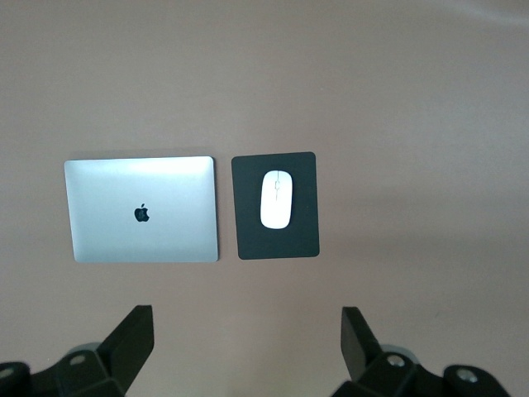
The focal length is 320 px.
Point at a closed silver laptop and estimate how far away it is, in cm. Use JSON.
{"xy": [141, 210], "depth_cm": 64.5}
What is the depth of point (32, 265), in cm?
67.9
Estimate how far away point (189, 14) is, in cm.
60.0
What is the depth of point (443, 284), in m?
0.64
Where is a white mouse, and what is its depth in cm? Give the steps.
Location: (276, 200)
Edge pixels: (276, 170), (276, 228)
Apparent span = 228 − 170 = 58 px
True span ≈ 11.3 cm
Distance from the camera = focal length × true span / apparent span = 320 × 11.3 / 58 = 62.3 cm
